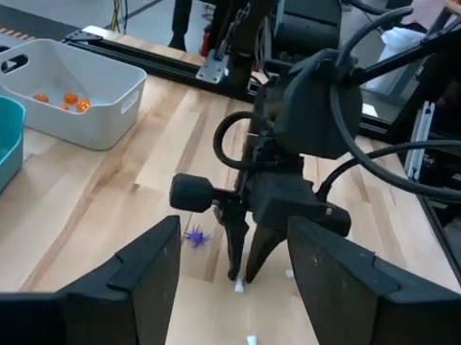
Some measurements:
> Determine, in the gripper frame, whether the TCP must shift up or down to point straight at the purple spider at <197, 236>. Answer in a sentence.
To aim directly at the purple spider at <197, 236>, the end effector must shift, in its own frame, down.
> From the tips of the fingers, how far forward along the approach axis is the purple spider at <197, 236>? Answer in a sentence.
Ignoring sideways offset, the purple spider at <197, 236> is ahead of the fingertips along the approach axis by 0.229m.
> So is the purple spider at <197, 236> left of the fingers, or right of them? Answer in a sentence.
For alignment with the purple spider at <197, 236>, the direction of travel is left.
